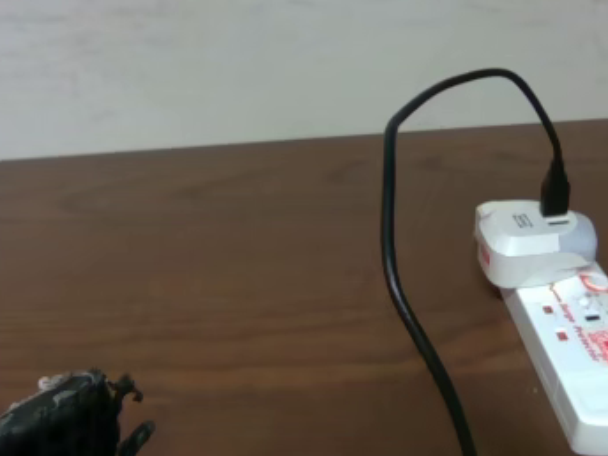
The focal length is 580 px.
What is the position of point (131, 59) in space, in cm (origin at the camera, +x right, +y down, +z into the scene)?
(-16.5, -16.6, 58.8)

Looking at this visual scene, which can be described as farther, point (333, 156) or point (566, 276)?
point (333, 156)

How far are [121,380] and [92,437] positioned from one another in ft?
0.810

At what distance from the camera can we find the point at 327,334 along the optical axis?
36.1 cm

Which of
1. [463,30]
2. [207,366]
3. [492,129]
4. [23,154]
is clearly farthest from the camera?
[23,154]

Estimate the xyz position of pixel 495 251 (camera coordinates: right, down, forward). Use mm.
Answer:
(113, 14, 326)

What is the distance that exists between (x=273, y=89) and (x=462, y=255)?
0.935 feet

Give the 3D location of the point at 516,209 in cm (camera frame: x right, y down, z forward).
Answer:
(13.5, -1.2, 34.9)

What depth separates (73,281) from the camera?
0.448 metres

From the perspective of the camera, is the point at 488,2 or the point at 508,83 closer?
the point at 488,2

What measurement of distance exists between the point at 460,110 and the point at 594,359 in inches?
14.74

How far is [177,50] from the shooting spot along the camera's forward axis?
581mm

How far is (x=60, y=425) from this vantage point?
0.082 meters

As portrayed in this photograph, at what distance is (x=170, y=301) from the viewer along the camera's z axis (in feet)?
1.350

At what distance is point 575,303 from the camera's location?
1.041 ft

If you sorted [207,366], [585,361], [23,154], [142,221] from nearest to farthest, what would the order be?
1. [585,361]
2. [207,366]
3. [142,221]
4. [23,154]

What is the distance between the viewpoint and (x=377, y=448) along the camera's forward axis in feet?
0.940

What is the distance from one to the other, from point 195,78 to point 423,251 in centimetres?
31.0

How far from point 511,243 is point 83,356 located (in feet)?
0.880

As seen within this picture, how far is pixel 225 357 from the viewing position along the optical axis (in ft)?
1.173

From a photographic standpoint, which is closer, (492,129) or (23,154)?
(492,129)

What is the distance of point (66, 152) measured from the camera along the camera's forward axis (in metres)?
0.646
